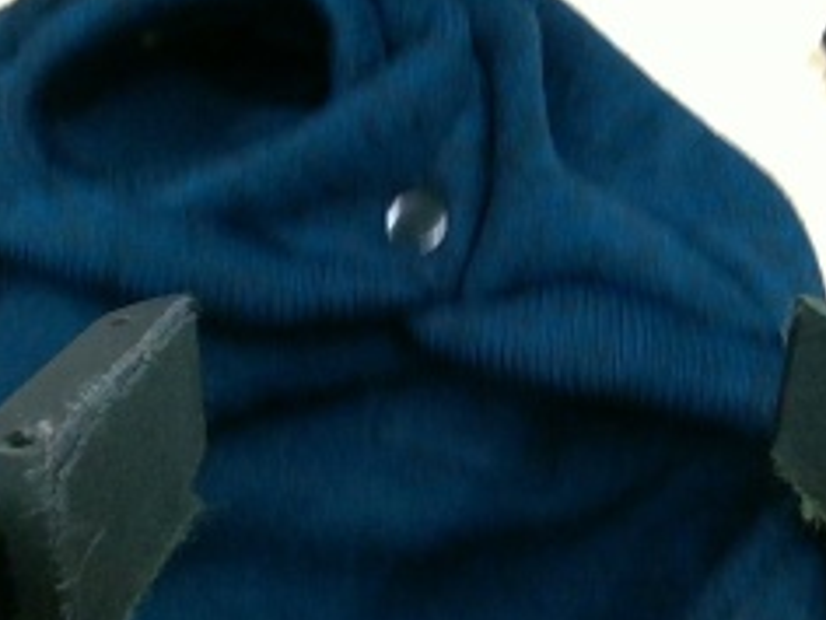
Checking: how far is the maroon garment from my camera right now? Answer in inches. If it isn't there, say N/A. N/A
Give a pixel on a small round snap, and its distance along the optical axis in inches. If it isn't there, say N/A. (x=418, y=222), 5.6 inches
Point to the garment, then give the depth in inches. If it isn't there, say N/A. (x=383, y=306), 5.4 inches
